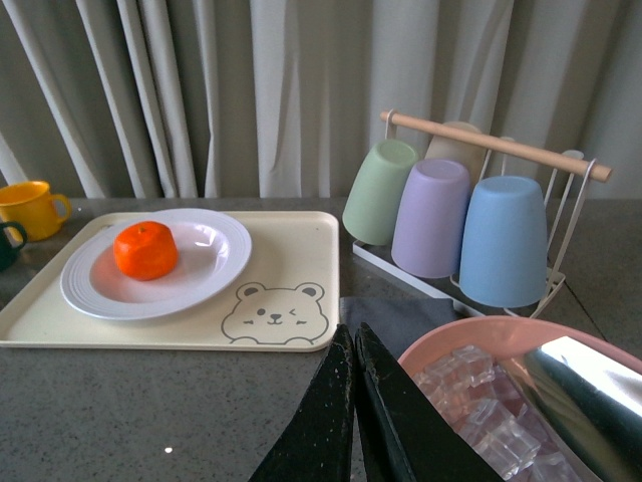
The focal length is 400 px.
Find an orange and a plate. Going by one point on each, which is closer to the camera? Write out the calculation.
Orange: at (145, 253), depth ≈ 46.3 cm
Plate: at (213, 241), depth ≈ 54.8 cm
Compare the depths: 46.3 < 54.8
Closer: orange
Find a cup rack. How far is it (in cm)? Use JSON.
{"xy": [569, 163], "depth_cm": 35.3}
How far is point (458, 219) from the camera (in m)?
0.37
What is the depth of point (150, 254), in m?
0.47
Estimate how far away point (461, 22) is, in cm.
51.1
